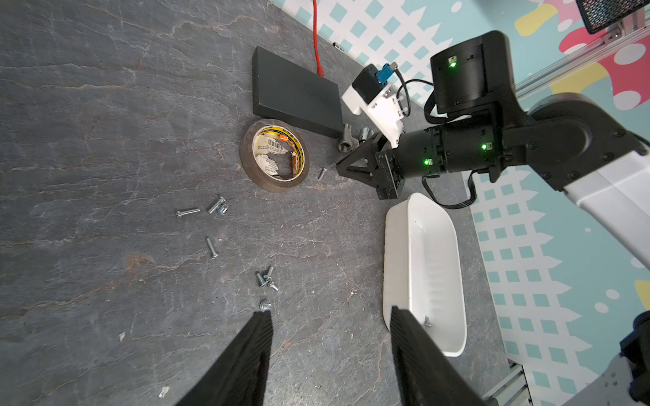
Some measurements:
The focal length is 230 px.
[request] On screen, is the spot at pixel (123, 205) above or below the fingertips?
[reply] above
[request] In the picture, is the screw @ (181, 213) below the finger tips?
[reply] nope
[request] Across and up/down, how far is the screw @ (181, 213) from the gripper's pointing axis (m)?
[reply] left: 0.158 m, down: 0.038 m
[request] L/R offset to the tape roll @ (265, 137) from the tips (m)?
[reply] left: 0.089 m
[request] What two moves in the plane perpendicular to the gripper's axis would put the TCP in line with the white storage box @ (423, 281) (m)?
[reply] right: 0.195 m, down: 0.262 m
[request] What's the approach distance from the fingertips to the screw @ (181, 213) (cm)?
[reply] 14.9 cm
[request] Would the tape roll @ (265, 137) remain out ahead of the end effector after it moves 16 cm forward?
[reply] yep
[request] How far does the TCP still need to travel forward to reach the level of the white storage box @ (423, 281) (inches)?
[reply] 10.8 in
